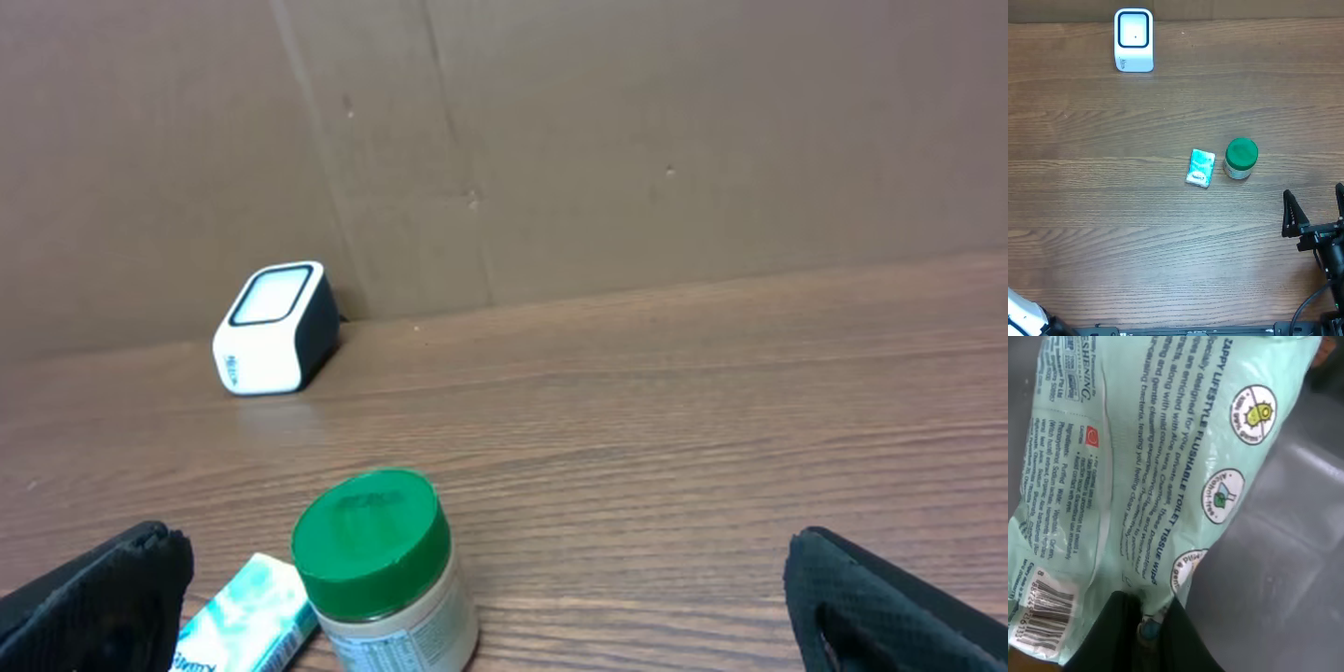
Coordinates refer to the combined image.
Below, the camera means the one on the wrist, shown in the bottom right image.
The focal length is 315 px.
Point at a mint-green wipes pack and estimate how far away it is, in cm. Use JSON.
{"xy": [1152, 460], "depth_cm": 7.6}
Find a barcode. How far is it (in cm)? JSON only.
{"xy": [1054, 604], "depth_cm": 9.4}
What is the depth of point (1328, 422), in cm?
9.7
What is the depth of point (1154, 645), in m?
0.079
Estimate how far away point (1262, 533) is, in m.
0.107
